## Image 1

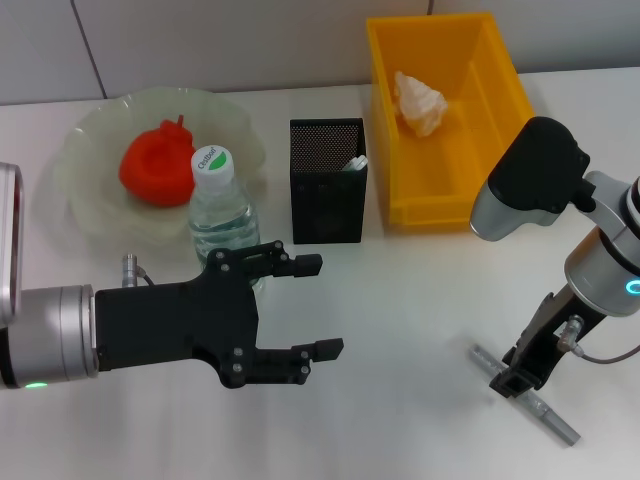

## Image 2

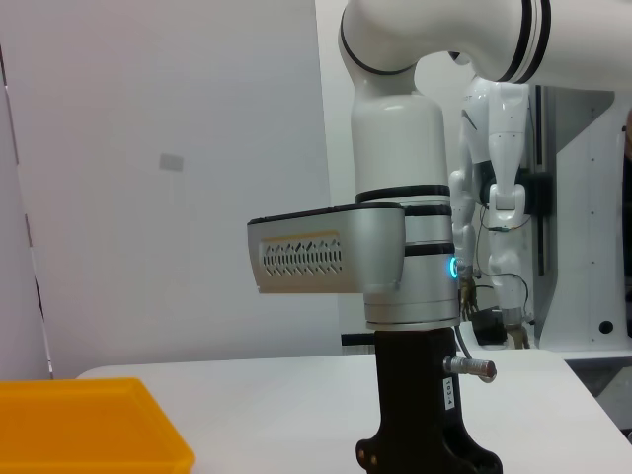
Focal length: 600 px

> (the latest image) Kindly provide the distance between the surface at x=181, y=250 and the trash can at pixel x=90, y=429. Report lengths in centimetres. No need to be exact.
The real-world distance between the surface at x=181, y=250 and the trash can at pixel x=90, y=429 is approximately 39cm.
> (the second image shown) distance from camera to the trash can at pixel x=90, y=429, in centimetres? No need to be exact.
The camera is separated from the trash can at pixel x=90, y=429 by 43cm.
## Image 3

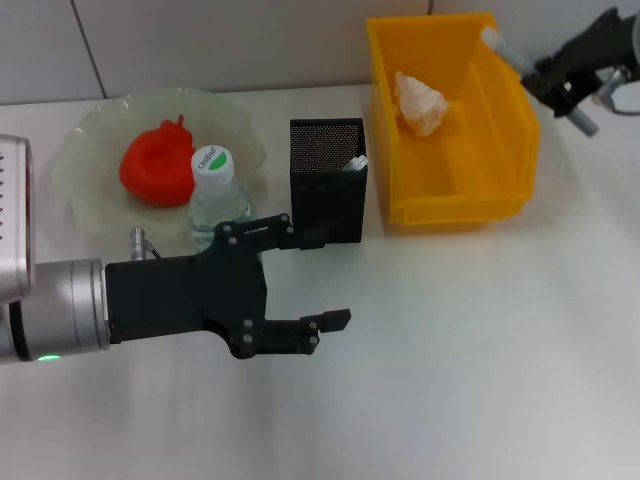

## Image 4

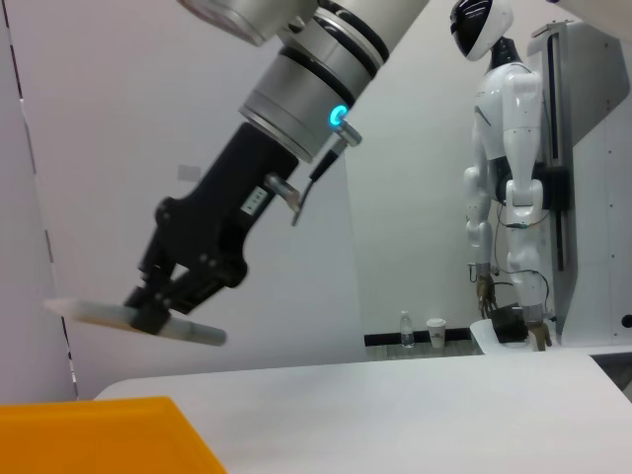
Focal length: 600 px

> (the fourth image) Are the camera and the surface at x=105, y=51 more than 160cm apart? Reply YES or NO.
NO.
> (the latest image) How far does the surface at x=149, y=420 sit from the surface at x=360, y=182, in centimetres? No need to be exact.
The estimated distance from the surface at x=149, y=420 to the surface at x=360, y=182 is 246cm.
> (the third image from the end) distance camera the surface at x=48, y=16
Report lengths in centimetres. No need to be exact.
The photo places the surface at x=48, y=16 at a depth of 76cm.
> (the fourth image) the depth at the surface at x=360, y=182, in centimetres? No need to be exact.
Relative to the camera, the surface at x=360, y=182 sits at a depth of 282cm.
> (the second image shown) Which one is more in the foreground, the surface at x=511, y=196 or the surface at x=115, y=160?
Of the surface at x=511, y=196 and the surface at x=115, y=160, nearest the camera position is the surface at x=115, y=160.
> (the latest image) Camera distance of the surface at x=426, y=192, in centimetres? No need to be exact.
The surface at x=426, y=192 has a depth from the camera of 280cm.
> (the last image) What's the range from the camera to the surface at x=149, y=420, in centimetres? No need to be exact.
The surface at x=149, y=420 is at a depth of 42cm.
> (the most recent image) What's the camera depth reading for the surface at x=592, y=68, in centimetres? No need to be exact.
The distance from the camera to the surface at x=592, y=68 is 182cm.
